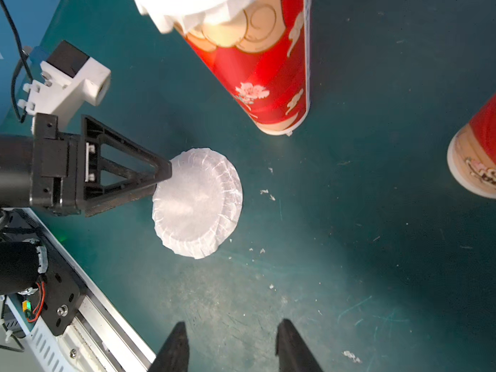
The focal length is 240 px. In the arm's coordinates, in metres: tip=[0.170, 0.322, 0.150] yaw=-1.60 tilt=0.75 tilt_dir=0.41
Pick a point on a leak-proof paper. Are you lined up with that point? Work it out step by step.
Leak-proof paper: at (198, 206)
Where the gripper would land if lowered vertically: (284, 292)
Gap right in the image ~ -0.091 m
Gap up in the image ~ 0.081 m
Image right, in the arm's axes = (cos(yaw), sin(yaw)) = (cos(-1.60), sin(-1.60)) = (-0.029, -1.000)
Image up, in the arm's axes = (-sin(yaw), cos(yaw)) = (1.000, -0.029)
Move = gap right * image right + gap up * image up = -0.091 * (-0.029, -1.000) + 0.081 * (1.000, -0.029) = (0.084, 0.089) m
Goal = tip + move = (0.170, 0.322) + (0.084, 0.089) = (0.254, 0.411) m
Length of the move = sqrt(0.084**2 + 0.089**2) = 0.122 m
Lined up (within 0.02 m)? 0.122 >= 0.02, so no
